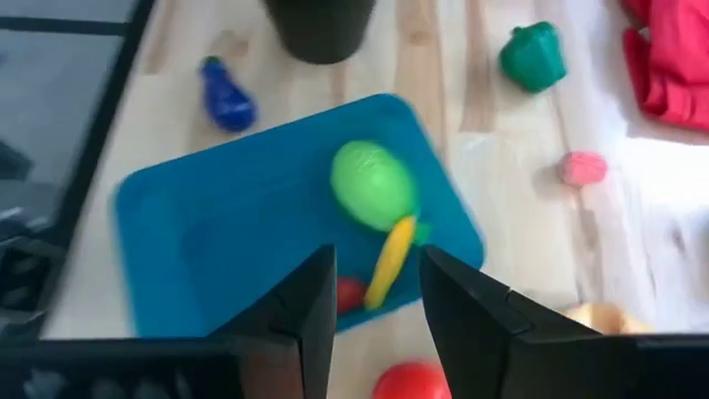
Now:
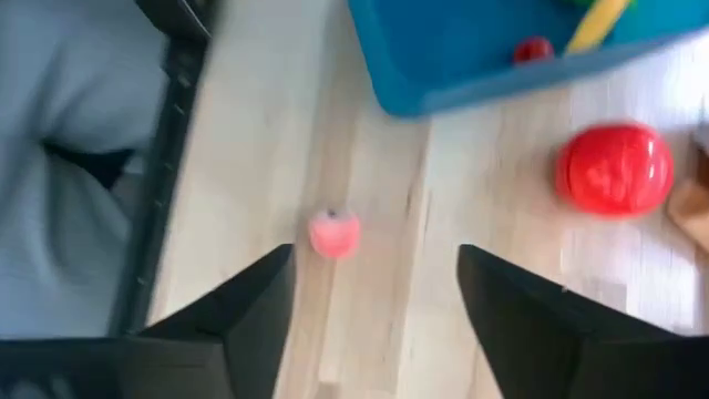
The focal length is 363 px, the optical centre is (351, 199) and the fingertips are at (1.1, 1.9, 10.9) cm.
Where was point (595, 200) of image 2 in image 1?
out of view
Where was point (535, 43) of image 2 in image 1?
[341, 288]
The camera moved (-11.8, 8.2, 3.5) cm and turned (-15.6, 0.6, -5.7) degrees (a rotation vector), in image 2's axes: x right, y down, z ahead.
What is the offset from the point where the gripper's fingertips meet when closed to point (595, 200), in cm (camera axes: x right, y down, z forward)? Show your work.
Same point in image 1: out of view, so can't triangulate
Depth by eye ≈ 19.4 cm
Right of the camera ≈ 13.2 cm
Down from the camera ≈ 0.1 cm
From the fingertips = (right, down, depth) − fingertips = (13.2, 0.1, 19.4) − (1.1, 1.9, 10.9) = (12.1, -1.8, 8.5) cm
If I closed now, would that point be between the fingertips? no
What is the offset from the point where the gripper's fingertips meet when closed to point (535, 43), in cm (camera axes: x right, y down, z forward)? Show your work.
Same point in image 1: (341, 288)
Lens distortion: small
With the camera's turn undone = (341, 288) rotated by (15.6, -0.6, 5.7) degrees = (334, 186)
Shift in x = 334 − 535 = -201 px
Pixels from centre = 334 − 351 = -17 px
Depth = (focal length × move right − pixels from centre × move ahead) / shift = (363 × (-11.8) − (-17) × 3.5) / (-201) = (-4283.4 − (-59.5)) / (-201) = -4223.9 / (-201) = 21.0 cm
Right of the camera ≈ 10.8 cm
Down from the camera ≈ -9.1 cm
From the fingertips = (right, down, depth) − fingertips = (10.8, -9.1, 21.0) − (1.1, 1.9, 10.9) = (9.7, -11.0, 10.1) cm
If I closed now, would that point be between the fingertips? no
